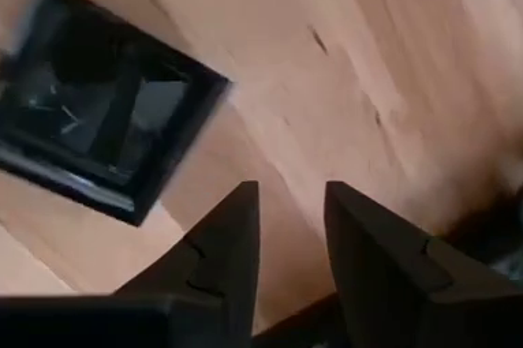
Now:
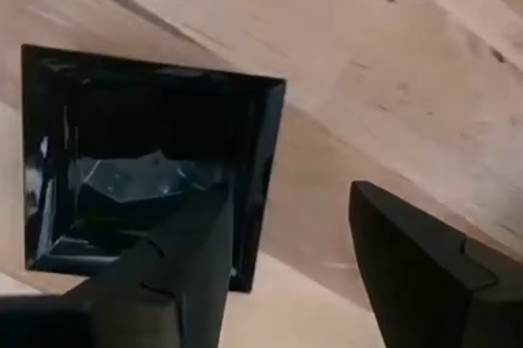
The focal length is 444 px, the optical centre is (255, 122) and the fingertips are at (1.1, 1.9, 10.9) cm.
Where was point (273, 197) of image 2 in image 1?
[186, 164]
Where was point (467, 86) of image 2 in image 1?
[350, 132]
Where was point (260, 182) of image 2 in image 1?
[181, 147]
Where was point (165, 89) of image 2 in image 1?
[139, 50]
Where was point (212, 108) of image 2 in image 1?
[168, 81]
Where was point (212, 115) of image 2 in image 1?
[166, 86]
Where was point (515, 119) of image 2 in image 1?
[371, 165]
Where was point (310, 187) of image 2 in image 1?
[213, 164]
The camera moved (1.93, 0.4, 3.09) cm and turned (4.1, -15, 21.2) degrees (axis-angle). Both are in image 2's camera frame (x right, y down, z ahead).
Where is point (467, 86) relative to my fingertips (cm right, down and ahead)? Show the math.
Match in image 1: (350, 132)
Lens distortion: small
Without the rotation = (350, 132) rotated by (-4.1, 15, -21.2) degrees = (482, 104)
Parallax in y = 104 - 86 = 18 px
Pixels from centre = 104 - 122 = -18 px
Depth = (focal length * move down - pixels from centre * move ahead) / parallax = (444 * 0.4 - (-18) * 3.09) / 18 = (177.6 - (-55.62)) / 18 = 233.22 / 18 = 13.0 cm
Right of the camera = (x - centre x) * depth / focal length = (467 - 255) * 13.0 / 444 = 6.2 cm
Down from the camera = (y - centre y) * depth / focal length = (86 - 122) * 13.0 / 444 = -1.1 cm
From the fingertips = (right, down, depth) - fingertips = (6.2, -1.1, 13.0) - (1.1, 1.9, 10.9) = (5.1, -3.0, 2.1) cm
Would the fingertips close on that exact spot? no
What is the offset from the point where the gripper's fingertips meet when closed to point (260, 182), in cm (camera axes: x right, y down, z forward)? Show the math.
Match in image 1: (181, 147)
Lens distortion: small
Without the rotation = (181, 147) rotated by (-4.1, 15, -21.2) degrees = (315, 182)
Parallax in x = 315 - 260 = 55 px
Pixels from centre = 315 - 255 = 60 px
Depth = (focal length * move right - pixels from centre * move ahead) / parallax = (444 * 1.93 - 60 * 3.09) / 55 = (856.92 - 185.4) / 55 = 671.52 / 55 = 12.2 cm
Right of the camera = (x - centre x) * depth / focal length = (260 - 255) * 12.2 / 444 = 0.1 cm
Down from the camera = (y - centre y) * depth / focal length = (182 - 122) * 12.2 / 444 = 1.6 cm
From the fingertips = (right, down, depth) - fingertips = (0.1, 1.6, 12.2) - (1.1, 1.9, 10.9) = (-1.0, -0.3, 1.3) cm
Would the fingertips close on that exact spot? maybe
